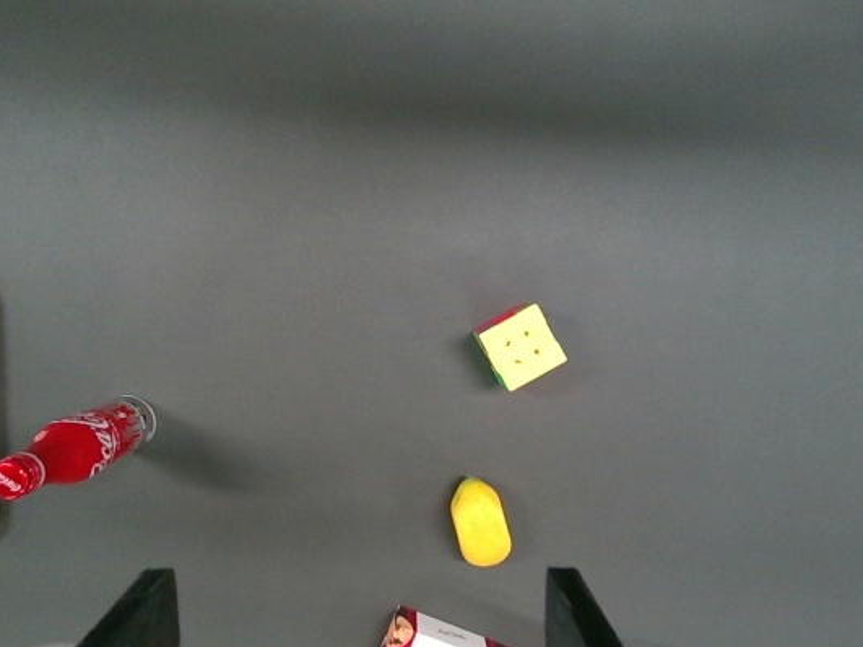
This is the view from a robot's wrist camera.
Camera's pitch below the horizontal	86°
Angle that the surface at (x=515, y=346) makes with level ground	0°
